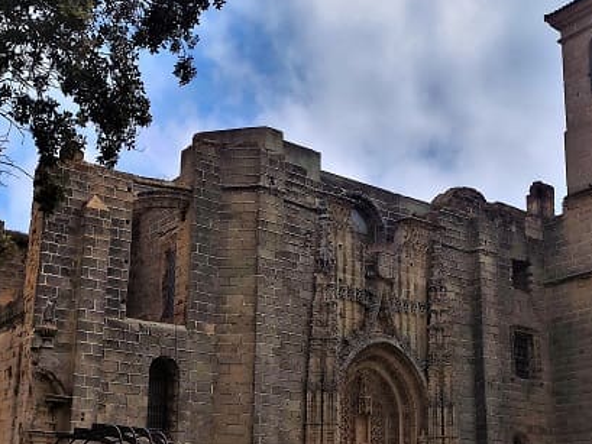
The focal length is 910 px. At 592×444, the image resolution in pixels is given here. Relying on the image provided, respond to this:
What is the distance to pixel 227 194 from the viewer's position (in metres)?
21.6

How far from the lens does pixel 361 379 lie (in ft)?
75.8

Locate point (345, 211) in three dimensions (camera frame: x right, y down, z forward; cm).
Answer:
(126, -25, 2336)

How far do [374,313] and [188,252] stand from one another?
5.14m

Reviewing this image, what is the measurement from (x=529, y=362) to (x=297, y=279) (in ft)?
28.6

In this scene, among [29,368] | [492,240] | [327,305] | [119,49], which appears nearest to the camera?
[119,49]

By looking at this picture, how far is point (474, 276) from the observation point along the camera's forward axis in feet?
84.0

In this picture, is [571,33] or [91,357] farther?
[571,33]

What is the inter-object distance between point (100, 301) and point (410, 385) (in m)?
8.74

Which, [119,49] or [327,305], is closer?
[119,49]

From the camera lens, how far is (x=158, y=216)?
23.2m

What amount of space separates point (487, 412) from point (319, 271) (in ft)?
20.9

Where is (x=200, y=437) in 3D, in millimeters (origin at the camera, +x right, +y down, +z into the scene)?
(-2070, 4666, 19362)

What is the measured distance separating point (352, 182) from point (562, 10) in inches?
427

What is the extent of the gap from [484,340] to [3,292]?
13899 millimetres

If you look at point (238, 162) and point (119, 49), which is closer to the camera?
point (119, 49)

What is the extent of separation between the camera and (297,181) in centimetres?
2249

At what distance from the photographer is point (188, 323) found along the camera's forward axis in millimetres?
20158

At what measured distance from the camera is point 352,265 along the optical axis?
23.0 meters

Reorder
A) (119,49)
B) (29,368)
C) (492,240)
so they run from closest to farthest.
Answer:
(119,49) → (29,368) → (492,240)

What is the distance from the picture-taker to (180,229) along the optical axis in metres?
21.5

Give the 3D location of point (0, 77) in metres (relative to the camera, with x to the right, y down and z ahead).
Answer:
(-3.22, -1.56, 10.16)

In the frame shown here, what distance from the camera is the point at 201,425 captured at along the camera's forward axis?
19462 mm
